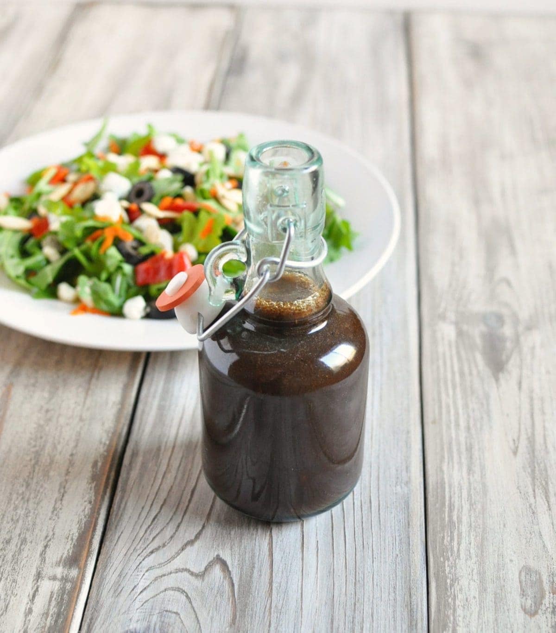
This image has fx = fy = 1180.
* **nearer to lens (the orange rubber gasket at (184, 290) / the sliced almond at (157, 211)):** The orange rubber gasket
* **nearer to lens (the shredded carrot at (110, 236) / the metal wire clasp at (257, 285)):** The metal wire clasp
* **nearer to lens (the glass bottle at (284, 356) / the surface at (350, 282)):** The glass bottle at (284, 356)
